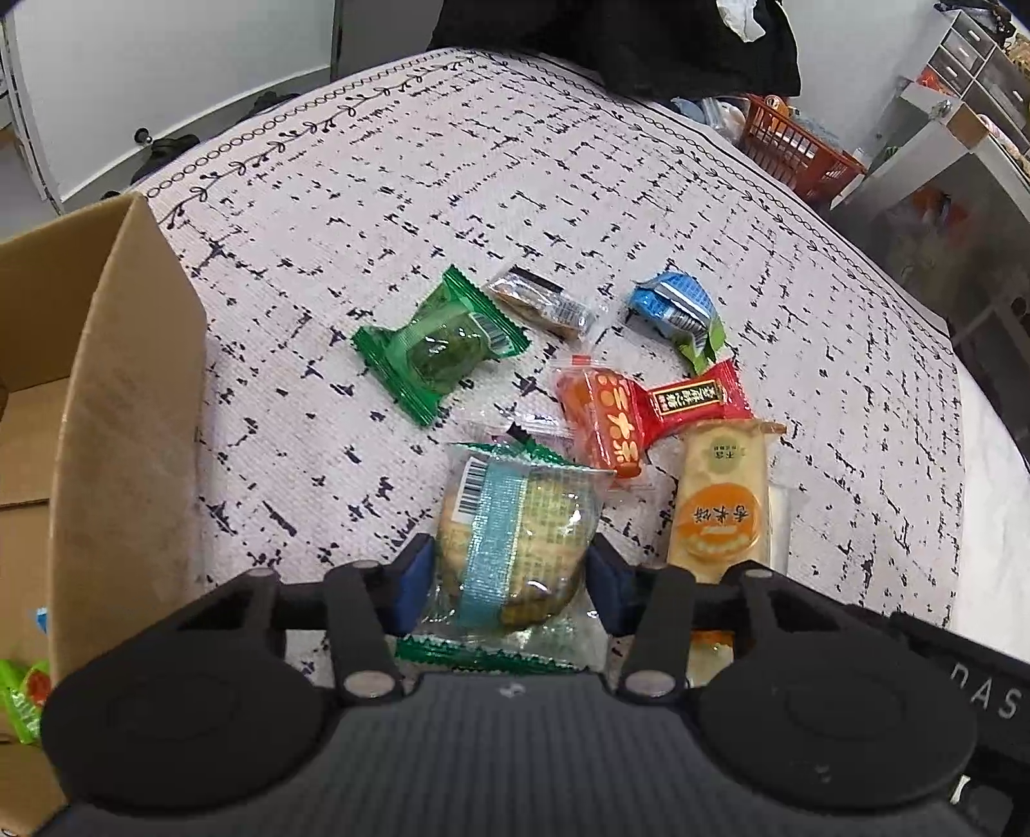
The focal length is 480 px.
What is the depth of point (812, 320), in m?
0.296
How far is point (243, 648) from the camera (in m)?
0.061
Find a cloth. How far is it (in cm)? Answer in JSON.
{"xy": [309, 225], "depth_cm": 24.4}
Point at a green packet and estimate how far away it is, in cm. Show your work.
Position in the image: (456, 329)
Opposite edges: (383, 385), (490, 301)
Span in pixels = sqrt((490 - 383)^2 + (385 - 301)^2) = 136 px
Actual span ≈ 6.0 cm
Depth = focal length * actual span / span in pixels = 480 * 6.0 / 136 = 21.2 cm
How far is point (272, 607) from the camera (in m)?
0.078
